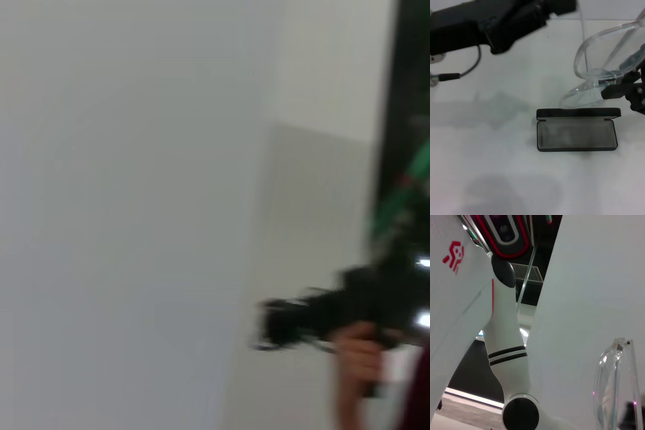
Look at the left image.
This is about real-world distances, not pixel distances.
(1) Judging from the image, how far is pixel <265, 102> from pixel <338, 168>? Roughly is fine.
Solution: 1.2 m
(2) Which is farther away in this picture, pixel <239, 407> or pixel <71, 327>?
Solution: pixel <239, 407>
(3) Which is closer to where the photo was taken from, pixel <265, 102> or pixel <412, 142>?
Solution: pixel <265, 102>
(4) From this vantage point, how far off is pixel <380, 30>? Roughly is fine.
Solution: 2.4 m
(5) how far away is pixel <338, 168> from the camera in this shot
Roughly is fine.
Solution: 2.2 m
